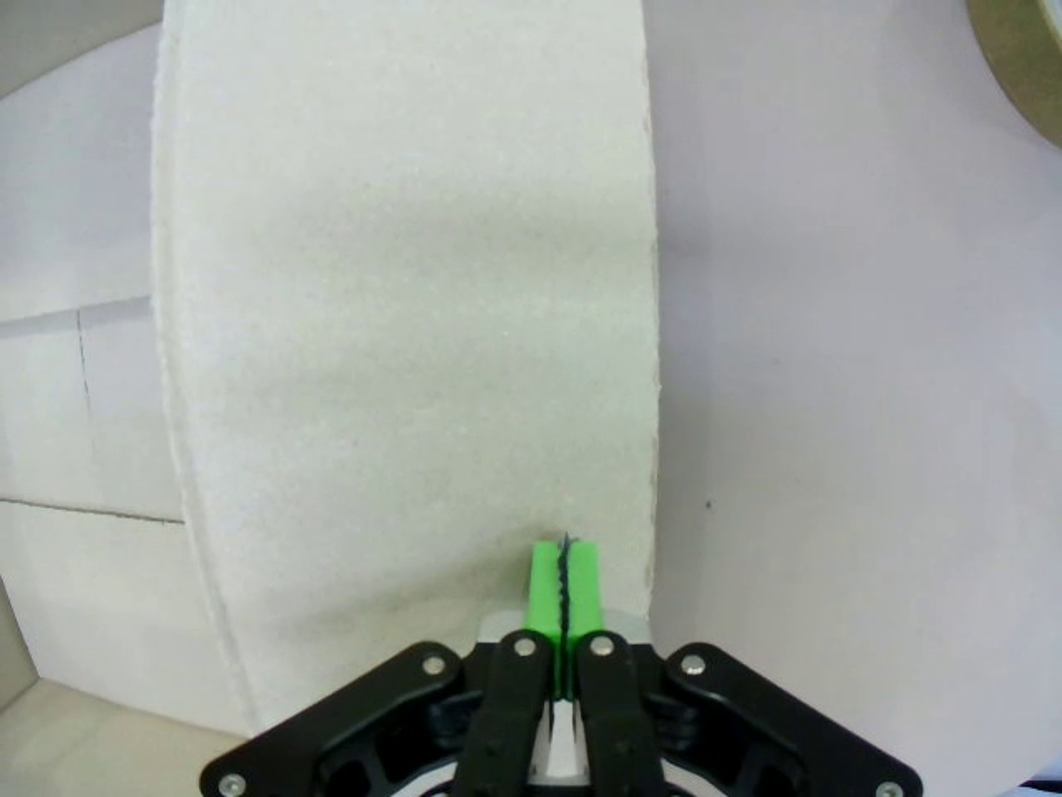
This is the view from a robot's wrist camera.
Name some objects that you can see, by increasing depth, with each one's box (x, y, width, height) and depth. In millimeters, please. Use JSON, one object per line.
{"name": "white cloth", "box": [154, 0, 503, 729], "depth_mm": 146}
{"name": "white cloth", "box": [647, 0, 415, 797], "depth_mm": 191}

